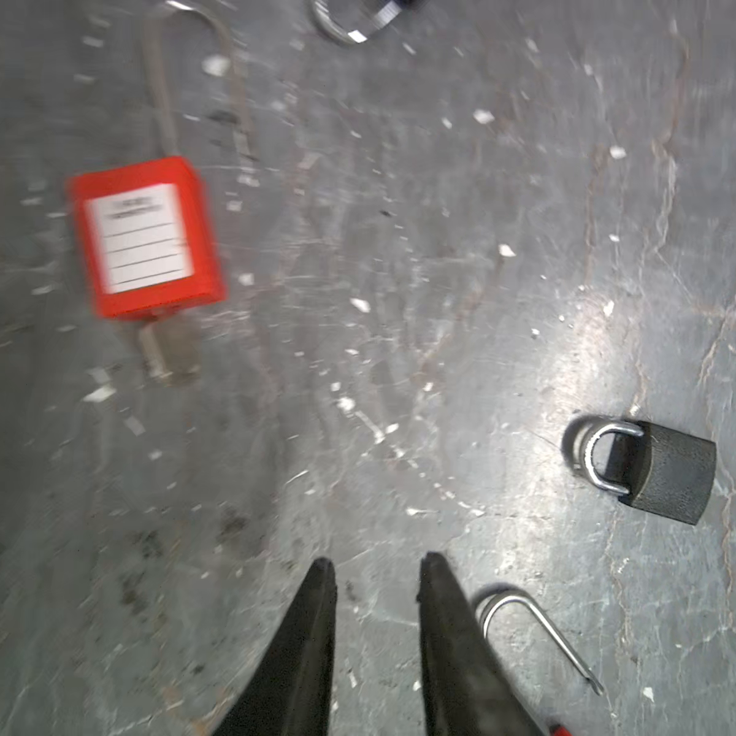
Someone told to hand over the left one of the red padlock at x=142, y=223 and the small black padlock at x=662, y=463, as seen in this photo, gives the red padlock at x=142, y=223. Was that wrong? no
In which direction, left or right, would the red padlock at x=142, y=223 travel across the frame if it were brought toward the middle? right
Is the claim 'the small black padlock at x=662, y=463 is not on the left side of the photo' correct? yes
